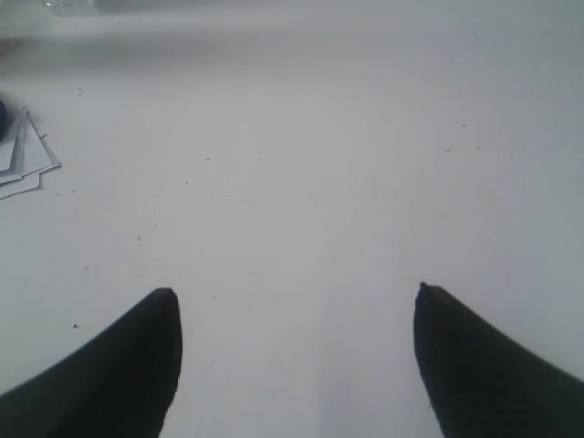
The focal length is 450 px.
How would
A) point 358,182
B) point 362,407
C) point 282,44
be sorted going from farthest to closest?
point 282,44, point 358,182, point 362,407

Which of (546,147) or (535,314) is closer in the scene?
(535,314)

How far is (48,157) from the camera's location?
0.378 meters

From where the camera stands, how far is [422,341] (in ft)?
0.369

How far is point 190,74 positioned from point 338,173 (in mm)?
215

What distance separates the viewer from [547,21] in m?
0.530

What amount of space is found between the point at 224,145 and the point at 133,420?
0.306 meters

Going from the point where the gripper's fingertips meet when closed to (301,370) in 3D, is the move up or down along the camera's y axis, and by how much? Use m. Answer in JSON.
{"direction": "down", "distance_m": 0.062}

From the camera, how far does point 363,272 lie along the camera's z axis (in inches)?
11.29

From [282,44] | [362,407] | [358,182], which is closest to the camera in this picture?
[362,407]

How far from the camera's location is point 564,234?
29.7 cm

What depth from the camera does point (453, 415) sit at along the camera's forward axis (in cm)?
9.6

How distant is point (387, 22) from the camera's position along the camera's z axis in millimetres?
545

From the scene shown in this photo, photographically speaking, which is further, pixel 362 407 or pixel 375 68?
pixel 375 68

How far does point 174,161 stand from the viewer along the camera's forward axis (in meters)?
0.369

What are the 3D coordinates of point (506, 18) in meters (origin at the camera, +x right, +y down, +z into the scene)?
(0.258, -0.215, 0.541)

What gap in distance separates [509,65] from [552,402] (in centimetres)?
46.2

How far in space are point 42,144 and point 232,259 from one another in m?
0.215

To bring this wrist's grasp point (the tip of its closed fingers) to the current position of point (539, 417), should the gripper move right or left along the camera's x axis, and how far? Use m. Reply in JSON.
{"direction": "right", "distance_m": 0.033}

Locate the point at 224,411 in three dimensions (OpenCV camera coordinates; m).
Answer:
(-0.034, 0.109, 0.233)

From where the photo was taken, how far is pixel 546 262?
0.283 metres

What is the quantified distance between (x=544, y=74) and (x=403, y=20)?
0.584 ft

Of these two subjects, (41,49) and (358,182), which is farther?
(41,49)

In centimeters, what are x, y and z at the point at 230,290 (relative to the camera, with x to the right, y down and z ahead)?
(-3.8, 5.8, 28.3)

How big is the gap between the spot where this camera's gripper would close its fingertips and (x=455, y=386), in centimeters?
4.2

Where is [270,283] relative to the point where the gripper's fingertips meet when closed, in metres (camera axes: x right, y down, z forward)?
(-0.014, 0.022, 0.165)

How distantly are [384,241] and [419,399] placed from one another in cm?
10.1
